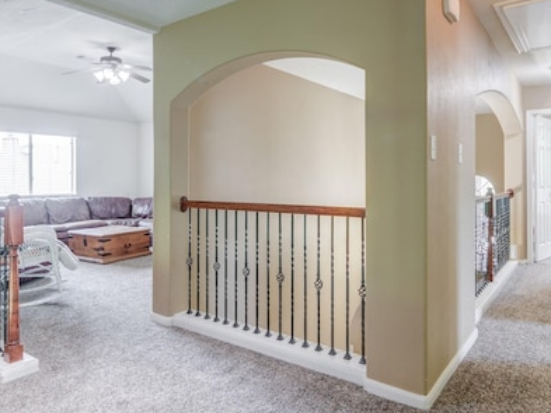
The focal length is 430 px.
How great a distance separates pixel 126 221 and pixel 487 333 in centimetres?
626

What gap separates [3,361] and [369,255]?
224 cm

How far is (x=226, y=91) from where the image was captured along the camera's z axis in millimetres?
4470

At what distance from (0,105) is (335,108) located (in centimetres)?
544

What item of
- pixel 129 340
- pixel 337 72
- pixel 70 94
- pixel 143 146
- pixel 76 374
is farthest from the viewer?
pixel 143 146

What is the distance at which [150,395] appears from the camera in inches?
94.1

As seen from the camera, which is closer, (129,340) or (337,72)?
(129,340)

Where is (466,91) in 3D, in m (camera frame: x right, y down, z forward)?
(1.28, -0.78, 2.87)

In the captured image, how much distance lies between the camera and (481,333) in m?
3.31

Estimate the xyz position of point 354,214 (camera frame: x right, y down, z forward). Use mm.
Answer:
(454, 42, 2520)

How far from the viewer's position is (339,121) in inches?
233

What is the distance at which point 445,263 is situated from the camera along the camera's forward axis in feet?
8.26

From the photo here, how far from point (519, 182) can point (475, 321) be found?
3048mm

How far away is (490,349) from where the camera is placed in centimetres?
304

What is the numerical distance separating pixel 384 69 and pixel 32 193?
725 cm

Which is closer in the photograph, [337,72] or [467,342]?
[467,342]

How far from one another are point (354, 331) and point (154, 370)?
3267 mm

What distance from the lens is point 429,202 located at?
7.34 feet

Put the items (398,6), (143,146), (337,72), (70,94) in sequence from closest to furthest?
1. (398,6)
2. (337,72)
3. (70,94)
4. (143,146)

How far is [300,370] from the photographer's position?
8.79 ft

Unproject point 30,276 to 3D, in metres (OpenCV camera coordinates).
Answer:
(-2.58, 0.72, 4.63)

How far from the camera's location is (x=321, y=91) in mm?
5619
